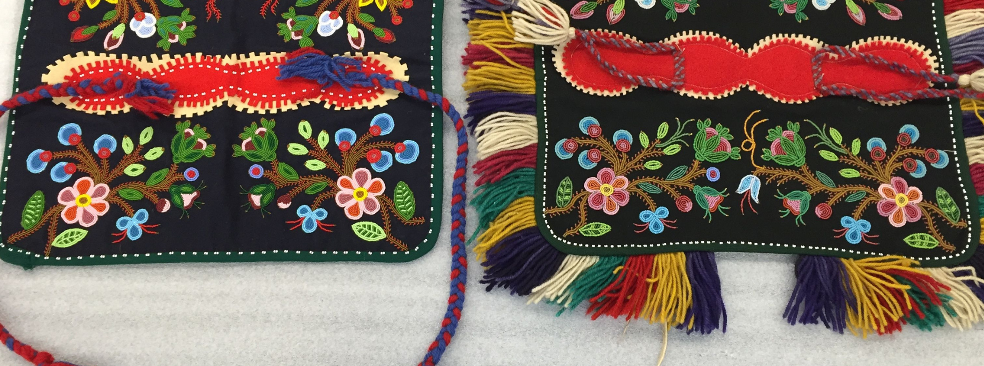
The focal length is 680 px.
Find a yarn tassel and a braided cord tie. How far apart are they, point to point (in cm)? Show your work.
Yarn tassel: at (520, 263), depth ≈ 64.9 cm
Braided cord tie: at (637, 49), depth ≈ 67.9 cm
Difference across the image ≈ 24.1 cm
Depth difference = 67.9 - 64.9 = 3.0 cm
Straight-line distance = sqrt(difference across the image^2 + depth difference^2) = sqrt(24.1^2 + 3.0^2) = 24.3 cm
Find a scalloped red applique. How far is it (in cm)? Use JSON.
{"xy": [743, 65], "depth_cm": 68.9}
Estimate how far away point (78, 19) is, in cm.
69.7
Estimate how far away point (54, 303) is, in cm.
65.7
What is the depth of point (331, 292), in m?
0.661
